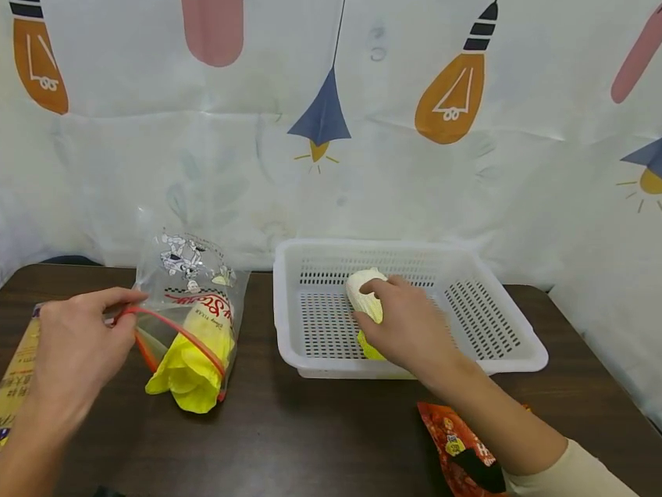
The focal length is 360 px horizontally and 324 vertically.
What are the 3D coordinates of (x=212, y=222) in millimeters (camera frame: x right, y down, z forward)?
(-211, -53, 625)

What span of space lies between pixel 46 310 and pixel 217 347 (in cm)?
21.7

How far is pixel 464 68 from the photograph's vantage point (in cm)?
47.4

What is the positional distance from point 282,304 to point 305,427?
17.7 cm

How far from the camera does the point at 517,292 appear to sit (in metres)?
0.794

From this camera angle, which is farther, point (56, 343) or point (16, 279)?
point (16, 279)

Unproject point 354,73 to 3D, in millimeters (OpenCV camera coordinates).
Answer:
(30, -262, 505)

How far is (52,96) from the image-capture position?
0.440 meters

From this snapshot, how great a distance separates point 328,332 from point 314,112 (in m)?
0.371

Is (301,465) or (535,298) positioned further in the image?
(535,298)

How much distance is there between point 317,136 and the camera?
504 mm

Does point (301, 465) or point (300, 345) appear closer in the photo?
point (301, 465)

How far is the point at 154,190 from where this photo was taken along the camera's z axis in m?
0.563

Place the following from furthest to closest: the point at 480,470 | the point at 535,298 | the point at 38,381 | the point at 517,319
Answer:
the point at 535,298 > the point at 517,319 > the point at 480,470 > the point at 38,381

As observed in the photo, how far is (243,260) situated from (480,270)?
1.334 ft

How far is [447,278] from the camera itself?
27.27 inches

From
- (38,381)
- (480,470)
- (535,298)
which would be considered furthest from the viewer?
(535,298)

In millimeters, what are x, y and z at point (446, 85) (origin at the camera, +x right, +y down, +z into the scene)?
(142, -227, 486)

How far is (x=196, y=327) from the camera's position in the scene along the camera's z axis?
0.461m

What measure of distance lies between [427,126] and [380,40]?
0.133 meters

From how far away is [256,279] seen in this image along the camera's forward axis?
2.235 feet

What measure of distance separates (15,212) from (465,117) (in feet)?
2.357

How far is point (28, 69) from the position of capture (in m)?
0.426
